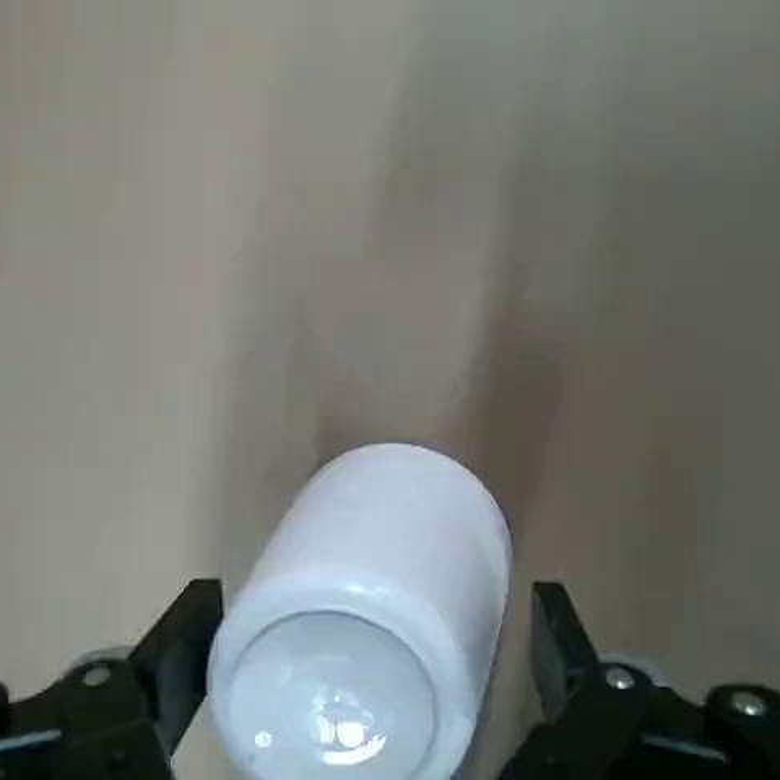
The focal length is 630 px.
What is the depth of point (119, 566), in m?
0.218
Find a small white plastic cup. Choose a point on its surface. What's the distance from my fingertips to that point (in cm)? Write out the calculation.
Where the fingertips would meet: at (380, 603), depth ≈ 15.6 cm
Small white plastic cup: at (355, 645), depth ≈ 12.1 cm
Forward = object depth − fingertip depth = 12.1 − 15.6 = -3.5 cm
Right of the fingertips ≈ -0.3 cm
Down from the fingertips ≈ -0.3 cm
Distance = √(forward² + right² + down²) = √((-3.5)² + (-0.3)² + (-0.3)²) = 3.5 cm
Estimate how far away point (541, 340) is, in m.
0.193
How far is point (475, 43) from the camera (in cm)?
18.5
